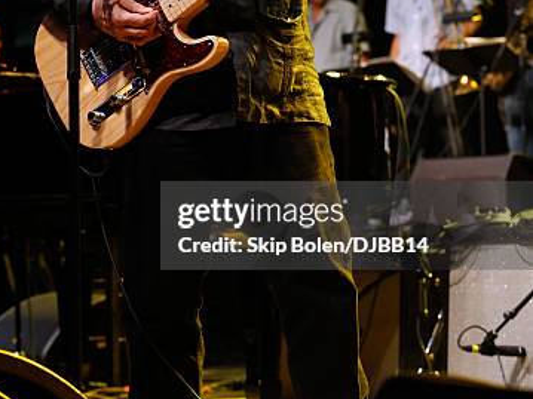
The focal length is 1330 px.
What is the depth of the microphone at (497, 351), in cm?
430.1
